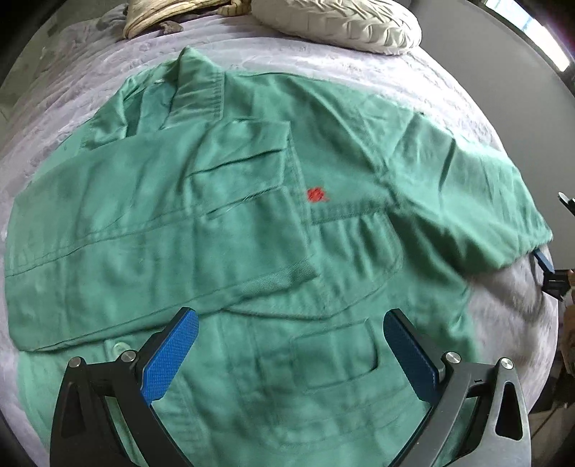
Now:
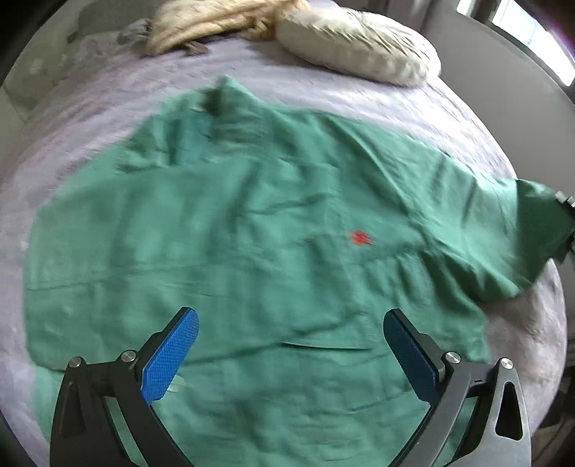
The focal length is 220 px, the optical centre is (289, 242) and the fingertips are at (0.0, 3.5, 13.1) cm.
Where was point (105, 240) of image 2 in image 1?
[69, 215]
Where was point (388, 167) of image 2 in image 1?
[351, 123]
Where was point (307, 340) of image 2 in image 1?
[254, 307]
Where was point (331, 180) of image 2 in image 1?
[284, 134]
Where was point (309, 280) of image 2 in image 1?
[255, 239]
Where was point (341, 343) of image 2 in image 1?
[292, 311]
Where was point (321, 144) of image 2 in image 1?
[278, 103]
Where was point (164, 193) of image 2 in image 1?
[121, 163]
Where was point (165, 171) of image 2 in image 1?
[123, 141]
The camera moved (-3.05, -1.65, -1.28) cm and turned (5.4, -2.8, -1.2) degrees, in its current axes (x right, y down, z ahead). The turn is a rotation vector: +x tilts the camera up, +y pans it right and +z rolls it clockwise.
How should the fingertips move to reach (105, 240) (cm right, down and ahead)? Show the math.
In image 1: (69, 215)
Lens distortion: too large to triangulate
Depth by eye ~ 15.6 cm
Right of the camera ~ -17.5 cm
Down from the camera ~ -0.2 cm
Offset = (right, down, depth) - fingertips = (-17.5, -0.2, 15.6) - (0.0, 3.5, 13.1) = (-17.5, -3.7, 2.5) cm
Between the fingers? no
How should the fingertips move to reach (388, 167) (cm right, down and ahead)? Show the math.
In image 1: (351, 123)
Lens distortion: too large to triangulate
Depth by eye ~ 18.2 cm
Right of the camera ~ 9.2 cm
Down from the camera ~ -7.0 cm
Offset = (right, down, depth) - fingertips = (9.2, -7.0, 18.2) - (0.0, 3.5, 13.1) = (9.2, -10.5, 5.1) cm
Between the fingers? no
